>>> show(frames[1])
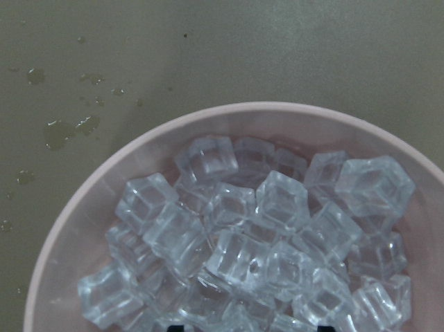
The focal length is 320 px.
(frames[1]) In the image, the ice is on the left.
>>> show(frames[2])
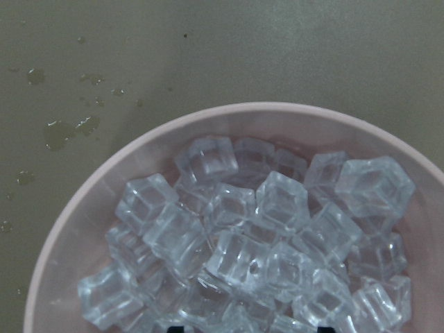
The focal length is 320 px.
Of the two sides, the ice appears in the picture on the left.
